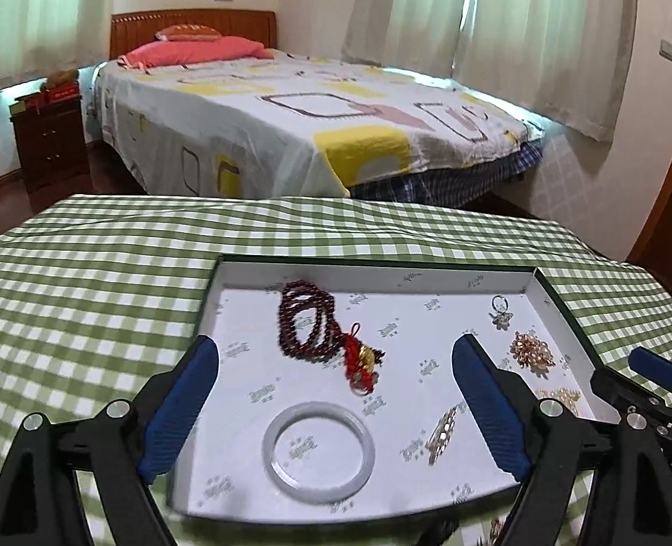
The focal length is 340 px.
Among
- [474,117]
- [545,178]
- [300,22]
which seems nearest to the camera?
[474,117]

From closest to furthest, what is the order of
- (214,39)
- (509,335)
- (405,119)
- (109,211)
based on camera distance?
(509,335) → (109,211) → (405,119) → (214,39)

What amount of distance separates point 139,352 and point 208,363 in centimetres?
16.9

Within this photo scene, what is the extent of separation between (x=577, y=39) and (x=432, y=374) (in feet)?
5.47

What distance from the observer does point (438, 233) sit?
466mm

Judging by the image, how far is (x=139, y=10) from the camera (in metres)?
1.42

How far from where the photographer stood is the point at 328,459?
0.19 m

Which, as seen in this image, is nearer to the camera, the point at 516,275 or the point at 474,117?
the point at 516,275

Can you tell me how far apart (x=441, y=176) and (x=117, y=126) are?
53.56 inches

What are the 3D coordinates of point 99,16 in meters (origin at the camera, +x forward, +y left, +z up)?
(1.171, 1.443, 1.517)

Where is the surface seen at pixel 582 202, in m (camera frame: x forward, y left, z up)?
(1.340, -1.256, 0.336)

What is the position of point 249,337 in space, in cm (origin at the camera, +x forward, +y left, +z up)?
(25.7, 6.8, -5.1)

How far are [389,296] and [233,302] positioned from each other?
0.14 meters

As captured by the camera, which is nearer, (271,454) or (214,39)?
(271,454)

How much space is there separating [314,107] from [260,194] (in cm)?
22.7

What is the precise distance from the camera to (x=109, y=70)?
1275 millimetres

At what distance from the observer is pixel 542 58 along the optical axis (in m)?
1.09

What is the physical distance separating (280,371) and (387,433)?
0.09 metres

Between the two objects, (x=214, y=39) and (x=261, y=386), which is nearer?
(x=261, y=386)

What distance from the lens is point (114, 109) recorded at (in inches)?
44.32

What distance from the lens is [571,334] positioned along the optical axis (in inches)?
10.47

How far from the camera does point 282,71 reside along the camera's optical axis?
1168mm

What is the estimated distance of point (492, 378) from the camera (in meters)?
0.09
